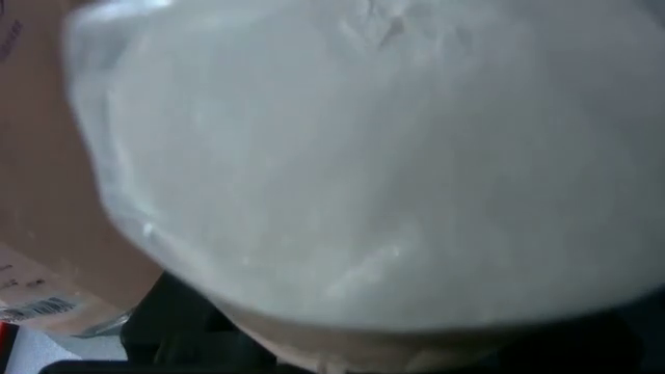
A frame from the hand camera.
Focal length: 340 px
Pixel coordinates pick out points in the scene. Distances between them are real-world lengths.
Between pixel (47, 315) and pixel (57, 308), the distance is 0.8 centimetres.
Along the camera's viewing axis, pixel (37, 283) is 15.6 centimetres out.
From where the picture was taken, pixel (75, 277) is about 16.3 centimetres away.
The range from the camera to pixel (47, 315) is 17.3 centimetres.
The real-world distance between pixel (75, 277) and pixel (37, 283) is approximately 1.3 centimetres.
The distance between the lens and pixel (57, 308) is 17.1 centimetres.
